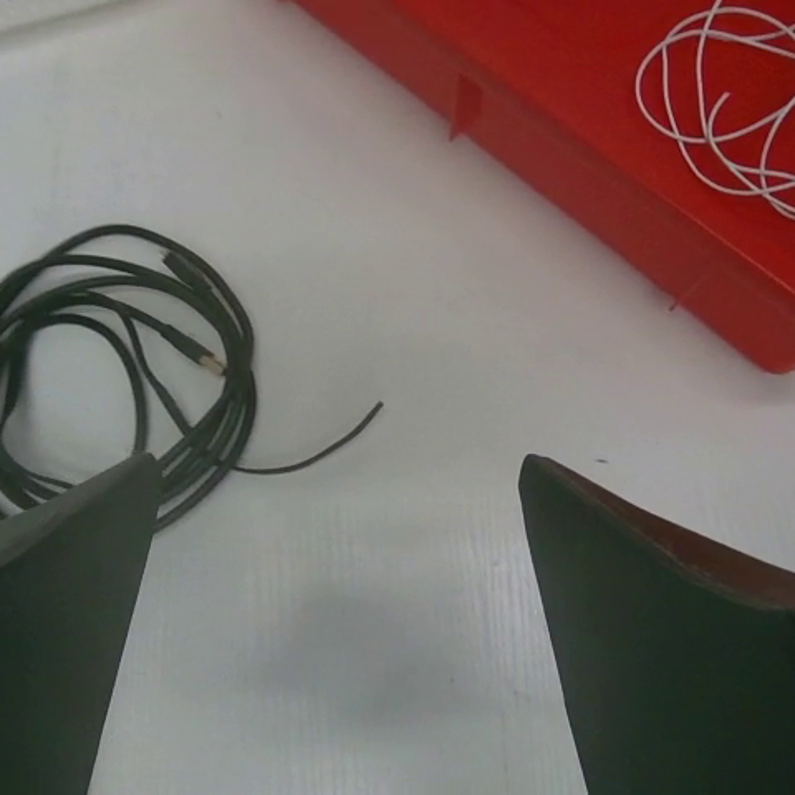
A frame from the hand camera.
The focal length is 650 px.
> If this photo were printed and then turned round through a half circle, which side would the red tray at <530, 75> be on, right or left?
1. left
2. right
1
> To move the red tray at <530, 75> farther from the middle of the picture, which way would it have to go, right or left?
1. right
2. left
1
